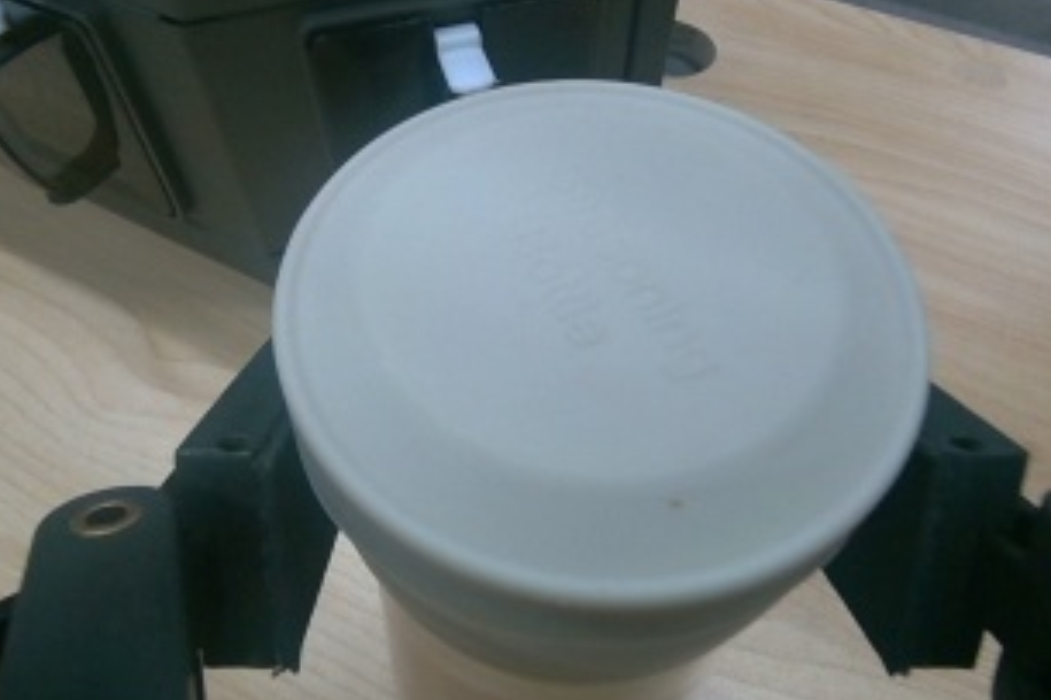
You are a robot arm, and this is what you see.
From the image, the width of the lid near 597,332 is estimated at 5.6 cm.
